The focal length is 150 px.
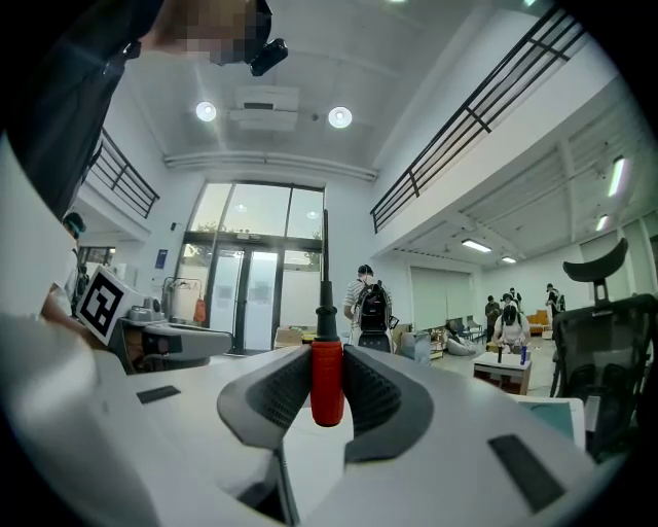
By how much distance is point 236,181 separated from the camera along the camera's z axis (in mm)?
3693

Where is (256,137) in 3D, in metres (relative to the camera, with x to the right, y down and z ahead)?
(-1.958, -3.532, 3.239)

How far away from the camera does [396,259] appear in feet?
12.578

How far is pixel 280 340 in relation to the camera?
265.6 centimetres

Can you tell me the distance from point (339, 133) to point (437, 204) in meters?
3.341

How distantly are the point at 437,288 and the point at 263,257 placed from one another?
16.122ft

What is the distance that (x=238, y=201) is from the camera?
3558mm

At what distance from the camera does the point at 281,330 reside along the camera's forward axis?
274.2cm

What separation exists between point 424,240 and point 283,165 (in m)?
4.010

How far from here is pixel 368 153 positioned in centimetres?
378.8

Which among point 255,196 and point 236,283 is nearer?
point 236,283

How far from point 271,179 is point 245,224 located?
59.35 inches

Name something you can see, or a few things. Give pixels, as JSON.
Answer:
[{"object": "screwdriver", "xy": [327, 379]}]

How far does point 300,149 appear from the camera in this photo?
3758mm

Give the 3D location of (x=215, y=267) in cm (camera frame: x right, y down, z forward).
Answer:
(-259.2, -1.8, 308.5)

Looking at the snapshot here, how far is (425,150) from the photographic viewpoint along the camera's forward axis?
2.060m

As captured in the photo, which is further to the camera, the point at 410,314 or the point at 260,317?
the point at 410,314

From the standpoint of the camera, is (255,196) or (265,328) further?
(255,196)
